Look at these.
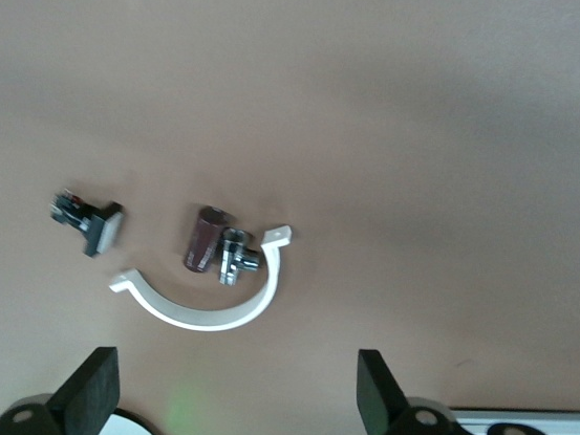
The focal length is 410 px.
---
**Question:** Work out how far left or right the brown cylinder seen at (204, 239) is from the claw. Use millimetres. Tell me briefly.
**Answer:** 46 mm left, approximately.

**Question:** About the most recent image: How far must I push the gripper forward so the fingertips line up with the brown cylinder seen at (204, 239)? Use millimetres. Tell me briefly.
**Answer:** About 220 mm.

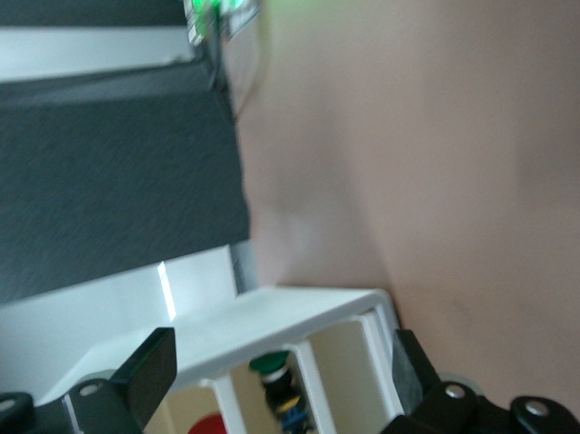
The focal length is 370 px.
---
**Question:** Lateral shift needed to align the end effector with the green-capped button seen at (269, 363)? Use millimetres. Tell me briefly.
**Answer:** For the green-capped button seen at (269, 363): 24 mm left.

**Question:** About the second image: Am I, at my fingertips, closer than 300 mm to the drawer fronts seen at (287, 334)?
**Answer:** Yep.

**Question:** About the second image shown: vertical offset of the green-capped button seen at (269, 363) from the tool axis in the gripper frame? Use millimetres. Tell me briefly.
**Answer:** It's 89 mm down.

